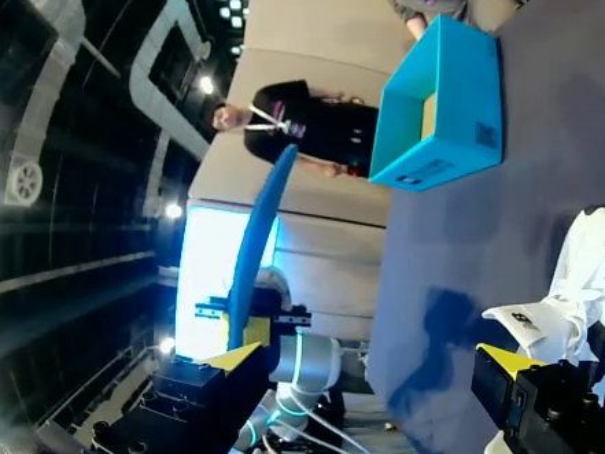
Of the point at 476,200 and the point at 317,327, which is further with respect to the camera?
the point at 317,327

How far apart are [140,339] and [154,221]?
83.40 inches

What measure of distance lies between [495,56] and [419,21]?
42.29 inches

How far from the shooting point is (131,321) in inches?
166.59

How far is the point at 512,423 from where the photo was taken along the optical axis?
0.056 metres

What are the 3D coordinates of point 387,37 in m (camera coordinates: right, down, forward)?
(0.610, -1.614, 1.986)

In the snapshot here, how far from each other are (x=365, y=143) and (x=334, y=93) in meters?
0.604

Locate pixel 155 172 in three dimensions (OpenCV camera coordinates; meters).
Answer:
(-2.613, -0.958, 4.548)

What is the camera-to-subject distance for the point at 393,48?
2069 millimetres

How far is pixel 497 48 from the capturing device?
412mm

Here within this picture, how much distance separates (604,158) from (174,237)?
18.383 feet

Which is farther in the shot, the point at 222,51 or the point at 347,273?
the point at 222,51

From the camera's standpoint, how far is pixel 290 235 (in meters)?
1.993

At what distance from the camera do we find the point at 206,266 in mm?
1896

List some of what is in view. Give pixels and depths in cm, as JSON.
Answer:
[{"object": "shoe", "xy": [585, 305], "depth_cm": 14.4}]

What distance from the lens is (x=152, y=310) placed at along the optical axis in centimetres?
476.6

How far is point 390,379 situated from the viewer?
72.8 cm
